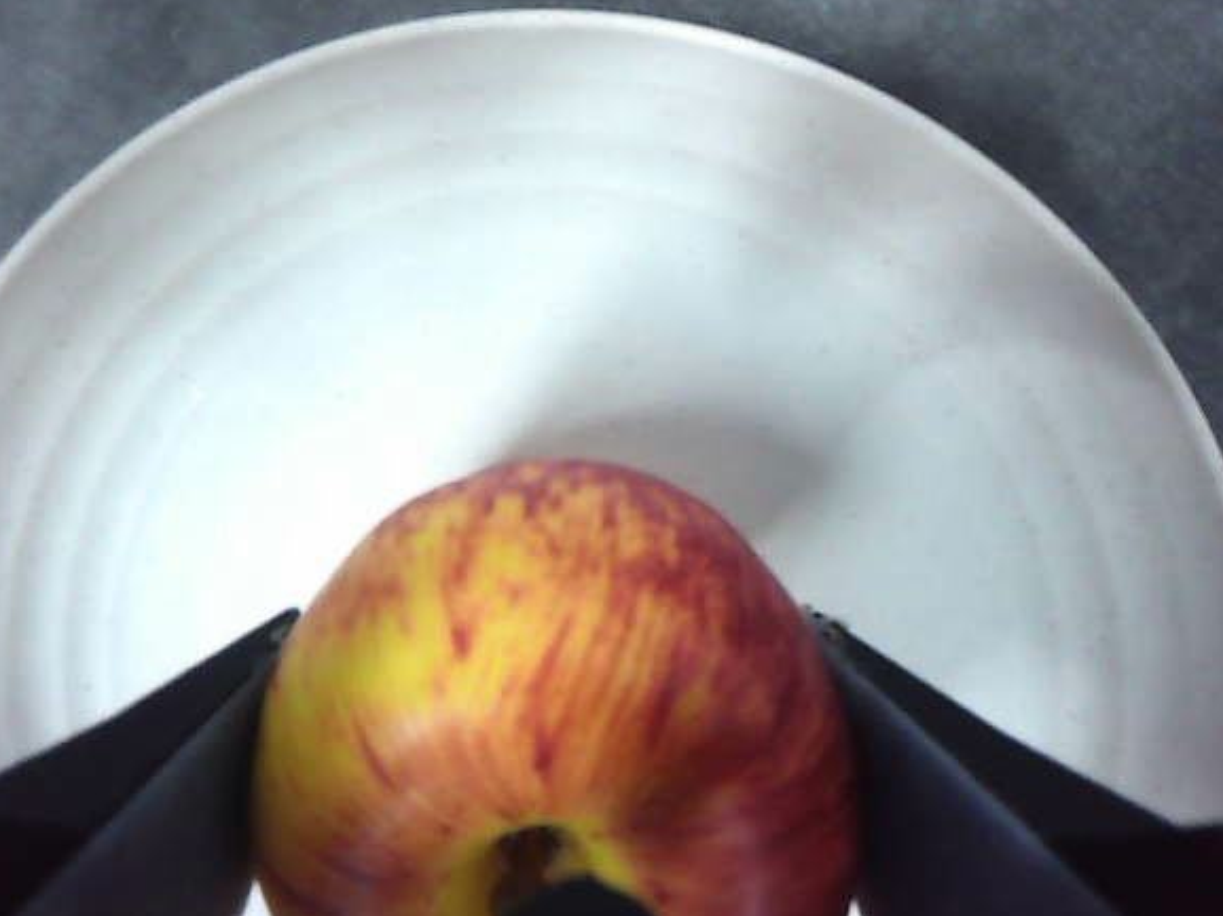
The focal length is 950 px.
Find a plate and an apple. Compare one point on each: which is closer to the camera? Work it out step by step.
Plate: pixel (428, 252), depth ≈ 14.5 cm
Apple: pixel (555, 678), depth ≈ 8.7 cm
Comparison: 8.7 < 14.5
Answer: apple
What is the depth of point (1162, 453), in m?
0.130
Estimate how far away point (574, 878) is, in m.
0.078
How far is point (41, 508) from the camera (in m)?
0.147
